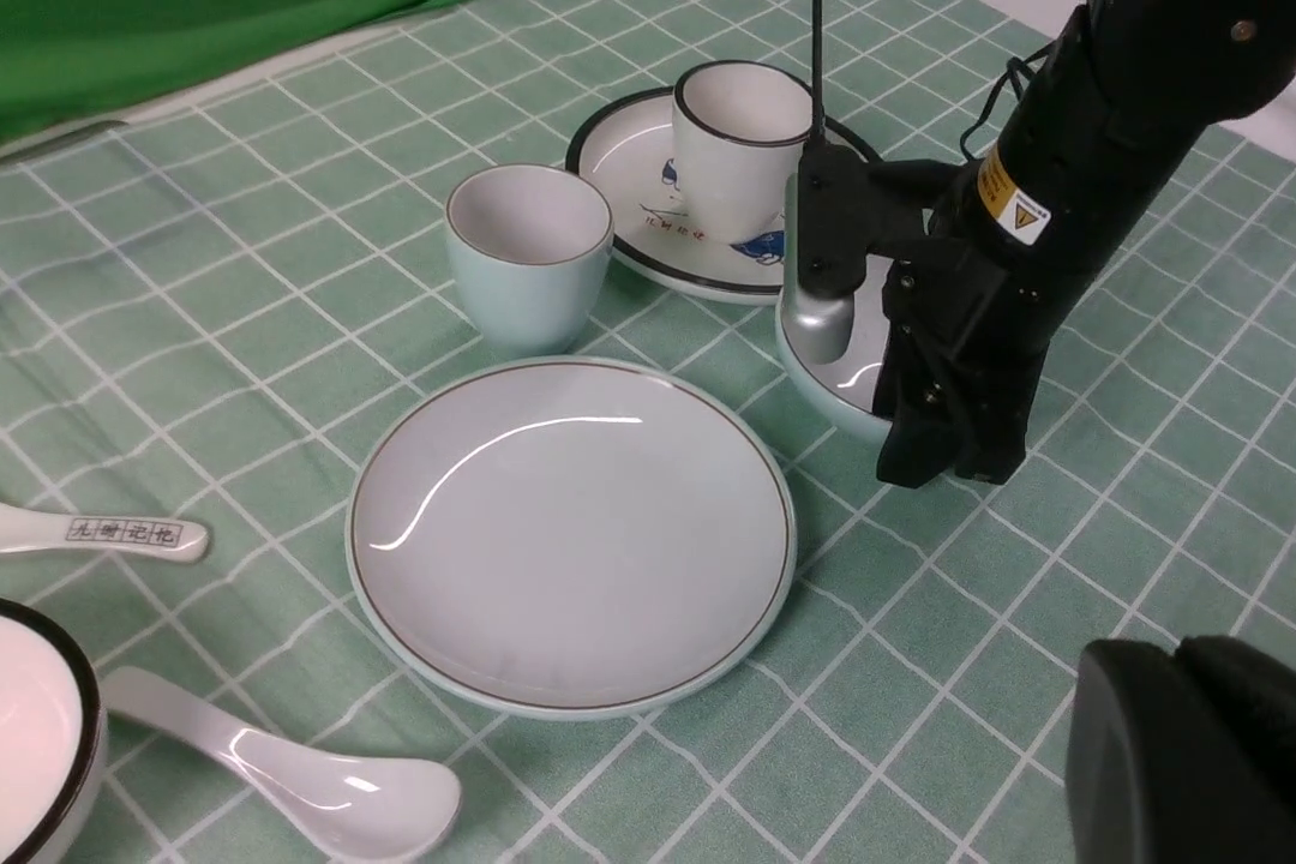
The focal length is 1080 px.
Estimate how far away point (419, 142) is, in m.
0.62
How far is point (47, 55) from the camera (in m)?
0.55
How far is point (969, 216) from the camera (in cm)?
38.3
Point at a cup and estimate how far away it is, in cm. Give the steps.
Location: (742, 118)
Opposite edges: (742, 60), (742, 241)
Size in the image = 241 - 60 = 181 px
Physical size ~ 9.3 cm
Depth = focal length * physical size / size in the image = 1080 * 9.3 / 181 = 55.5 cm
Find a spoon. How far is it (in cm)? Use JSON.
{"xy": [373, 808], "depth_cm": 36.7}
